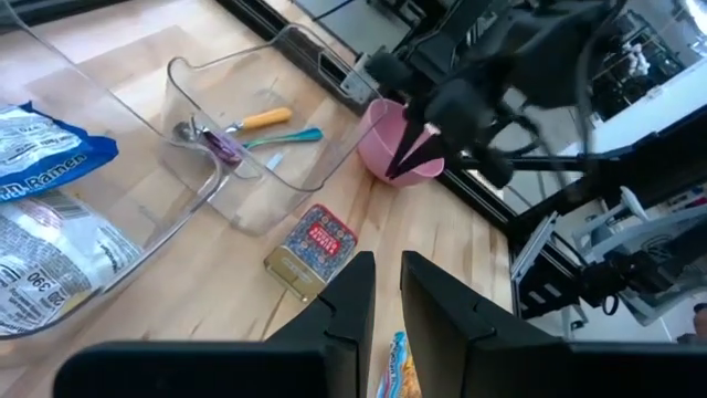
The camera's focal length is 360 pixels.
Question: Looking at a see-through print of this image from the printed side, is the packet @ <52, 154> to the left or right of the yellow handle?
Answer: left

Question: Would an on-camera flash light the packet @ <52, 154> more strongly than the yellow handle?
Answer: yes

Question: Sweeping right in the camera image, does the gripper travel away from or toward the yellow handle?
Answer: away from

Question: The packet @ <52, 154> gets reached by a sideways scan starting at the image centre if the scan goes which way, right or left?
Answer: left

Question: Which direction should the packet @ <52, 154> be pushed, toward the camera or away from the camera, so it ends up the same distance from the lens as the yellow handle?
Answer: away from the camera

